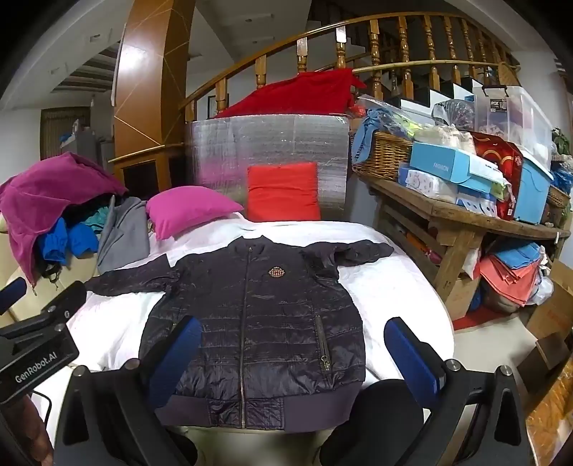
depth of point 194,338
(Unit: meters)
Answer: I'd estimate 0.102 meters.
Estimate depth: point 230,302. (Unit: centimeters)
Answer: The depth is 54.7 centimeters.
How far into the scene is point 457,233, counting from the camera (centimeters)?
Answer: 64.7 centimeters from the camera.
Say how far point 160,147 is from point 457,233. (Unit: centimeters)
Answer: I get 147.6 centimeters.
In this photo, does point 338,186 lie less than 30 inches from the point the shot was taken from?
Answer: nope
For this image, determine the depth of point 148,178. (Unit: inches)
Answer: Its depth is about 42.0 inches.
